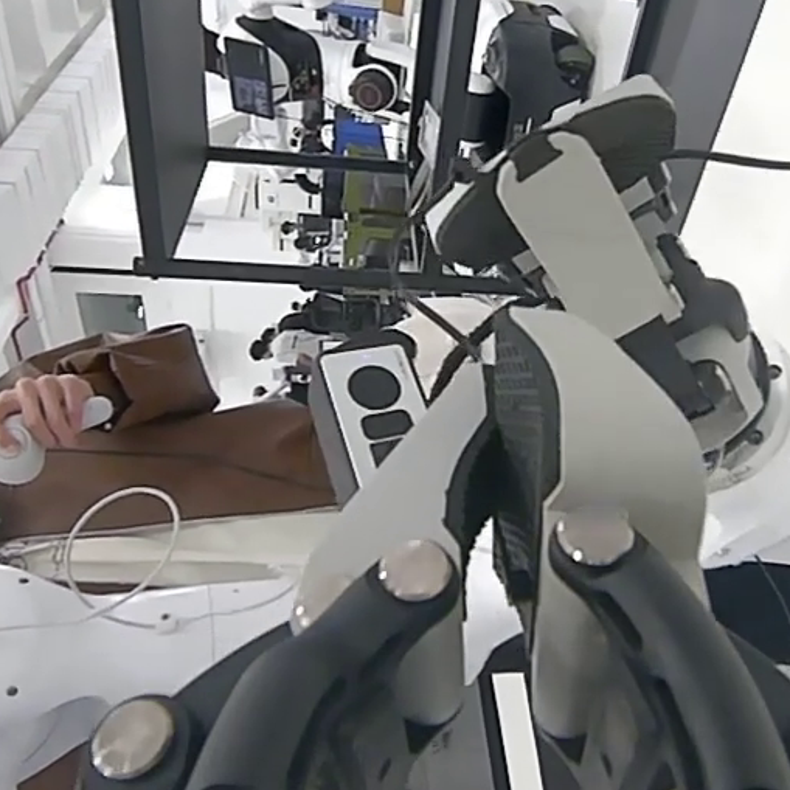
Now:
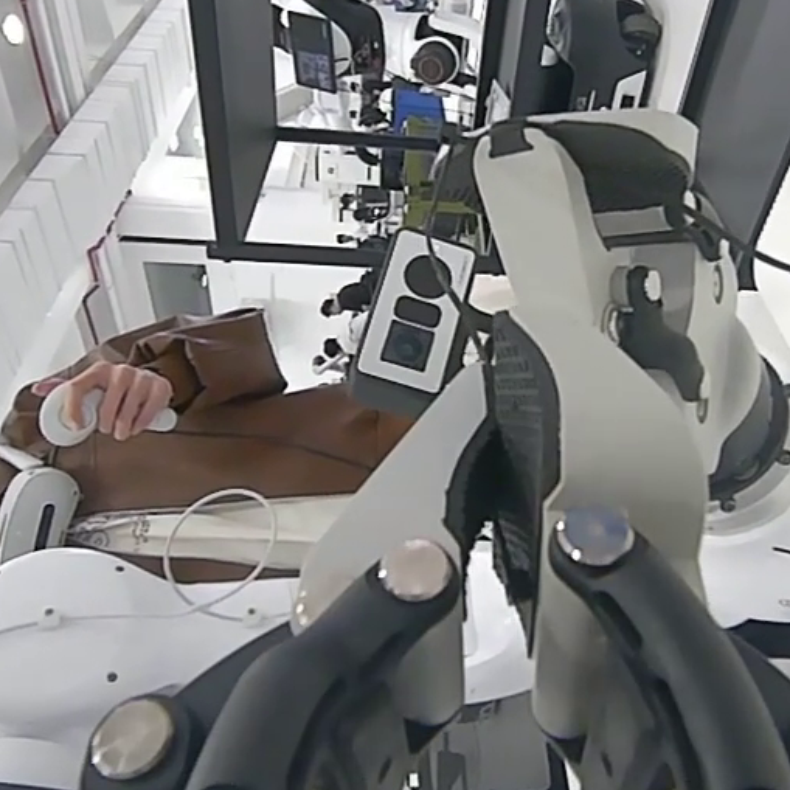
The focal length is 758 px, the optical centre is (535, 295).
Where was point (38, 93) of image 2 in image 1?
out of view
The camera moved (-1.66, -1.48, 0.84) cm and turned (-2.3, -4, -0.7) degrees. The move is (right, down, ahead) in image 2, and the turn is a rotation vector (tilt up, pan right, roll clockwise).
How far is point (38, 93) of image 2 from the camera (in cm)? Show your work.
In image 1: out of view, so can't triangulate
Depth: about 434.8 cm
